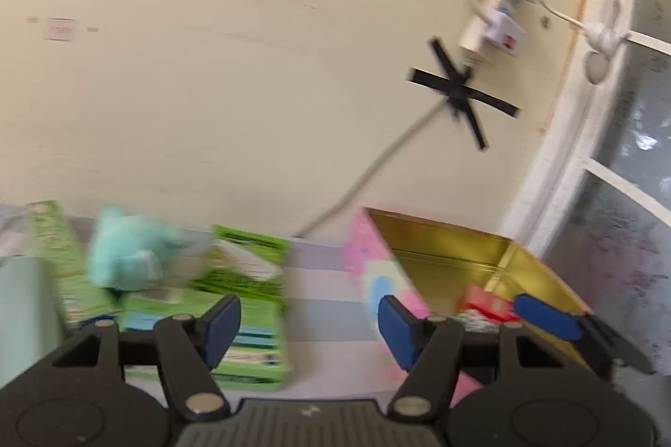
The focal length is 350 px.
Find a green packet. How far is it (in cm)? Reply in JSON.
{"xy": [244, 262], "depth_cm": 34.2}
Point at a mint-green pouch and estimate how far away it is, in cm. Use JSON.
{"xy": [27, 328], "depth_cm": 16.8}
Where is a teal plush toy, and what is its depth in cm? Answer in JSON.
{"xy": [132, 251], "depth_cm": 21.9}
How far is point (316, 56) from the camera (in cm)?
36.9
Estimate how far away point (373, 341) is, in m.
0.32
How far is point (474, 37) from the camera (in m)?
0.38
